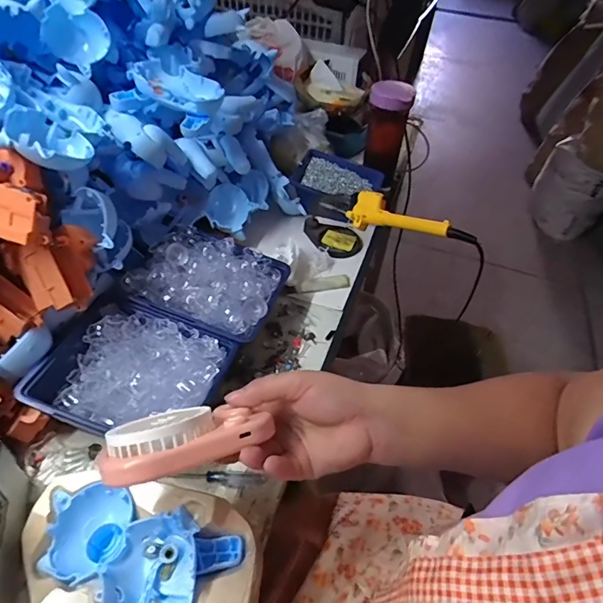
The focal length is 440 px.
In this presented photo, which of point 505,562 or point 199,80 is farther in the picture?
point 199,80

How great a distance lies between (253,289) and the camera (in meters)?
0.511

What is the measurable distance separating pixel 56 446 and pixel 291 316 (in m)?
0.297

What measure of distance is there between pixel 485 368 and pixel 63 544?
109.0 centimetres

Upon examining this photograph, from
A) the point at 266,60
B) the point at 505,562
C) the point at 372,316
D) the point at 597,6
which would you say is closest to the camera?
the point at 505,562

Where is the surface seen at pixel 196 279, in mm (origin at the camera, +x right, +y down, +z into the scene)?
(-119, -25, 501)

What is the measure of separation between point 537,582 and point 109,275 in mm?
465

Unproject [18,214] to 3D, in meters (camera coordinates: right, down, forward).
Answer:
(-0.245, -0.076, 0.382)

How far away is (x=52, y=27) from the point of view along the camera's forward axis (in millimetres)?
520

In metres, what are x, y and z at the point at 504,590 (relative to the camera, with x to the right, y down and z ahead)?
(0.098, 0.139, 0.213)

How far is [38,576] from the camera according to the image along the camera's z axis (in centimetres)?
34.4

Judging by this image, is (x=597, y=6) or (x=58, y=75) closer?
(x=58, y=75)

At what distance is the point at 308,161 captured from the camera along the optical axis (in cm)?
73.3

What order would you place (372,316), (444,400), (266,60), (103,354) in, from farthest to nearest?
1. (372,316)
2. (266,60)
3. (103,354)
4. (444,400)

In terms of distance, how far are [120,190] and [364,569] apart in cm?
50.2

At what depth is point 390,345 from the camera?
107.9cm

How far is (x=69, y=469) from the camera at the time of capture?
43.0 centimetres

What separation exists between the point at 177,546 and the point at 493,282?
164.2cm

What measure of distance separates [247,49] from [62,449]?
598 millimetres

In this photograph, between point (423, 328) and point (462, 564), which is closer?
point (462, 564)

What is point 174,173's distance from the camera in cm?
59.0

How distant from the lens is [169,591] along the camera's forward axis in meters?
0.337

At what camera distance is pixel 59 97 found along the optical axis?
499mm
